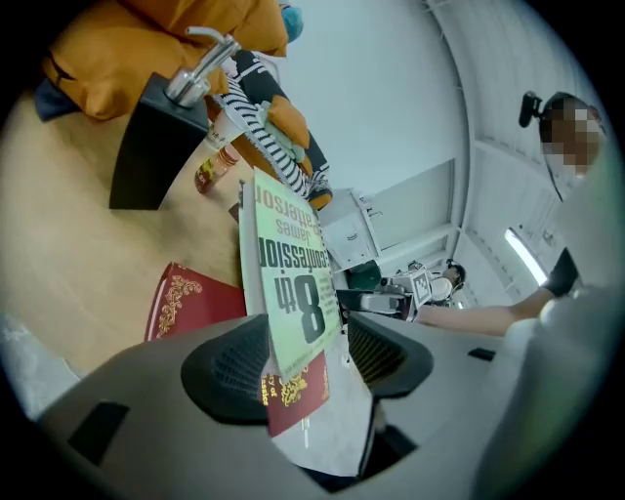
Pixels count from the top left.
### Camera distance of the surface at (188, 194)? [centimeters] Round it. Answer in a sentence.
From the lens, the surface at (188, 194) is about 18 cm away.

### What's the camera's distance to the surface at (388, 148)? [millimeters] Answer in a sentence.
The surface at (388, 148) lies at roughly 1461 mm from the camera.

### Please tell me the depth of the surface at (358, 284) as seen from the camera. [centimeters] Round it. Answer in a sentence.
The surface at (358, 284) is at a depth of 279 cm.

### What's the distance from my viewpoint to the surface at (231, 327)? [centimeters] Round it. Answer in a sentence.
From the viewpoint of this photo, the surface at (231, 327) is 7 cm away.

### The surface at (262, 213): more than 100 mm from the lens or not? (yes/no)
yes

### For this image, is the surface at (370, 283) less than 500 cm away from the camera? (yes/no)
yes

